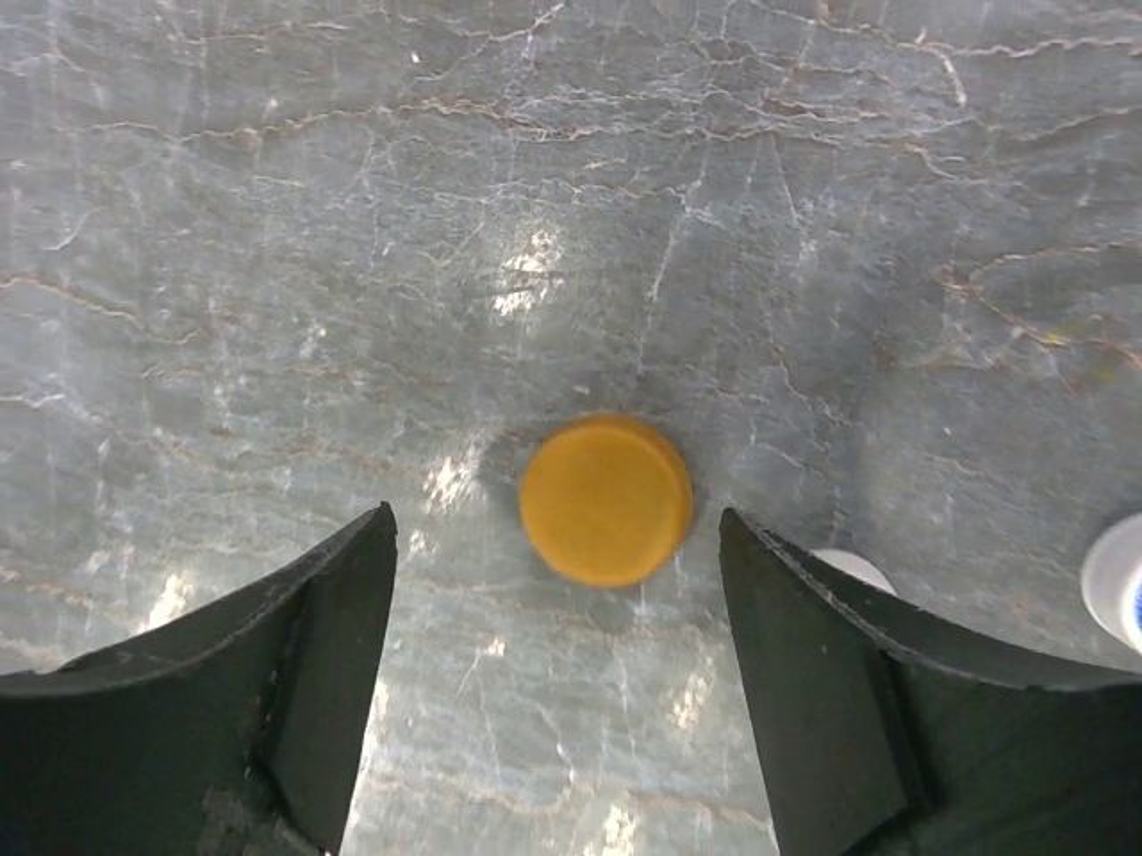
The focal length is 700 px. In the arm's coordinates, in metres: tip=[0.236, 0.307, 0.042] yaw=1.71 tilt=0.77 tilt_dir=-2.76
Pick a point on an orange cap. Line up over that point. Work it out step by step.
Orange cap: at (605, 500)
Going straight down, the gripper lands at: (573, 510)
Gap right in the image ≈ 0.007 m
Gap up in the image ≈ 0.003 m
Image right, in the arm's axes = (cos(yaw), sin(yaw)) = (cos(1.71), sin(1.71)) = (-0.139, 0.990)
Image up, in the arm's axes = (-sin(yaw), cos(yaw)) = (-0.990, -0.139)
Move = gap right * image right + gap up * image up = 0.007 * (-0.139, 0.990) + 0.003 * (-0.990, -0.139) = (-0.004, 0.007) m
New position = tip + move = (0.236, 0.307) + (-0.004, 0.007) = (0.232, 0.314) m
Length of the move = sqrt((-0.004)^2 + 0.007^2) = 0.008 m
Already lined up (within 0.02 m)? 0.008 < 0.02, so yes
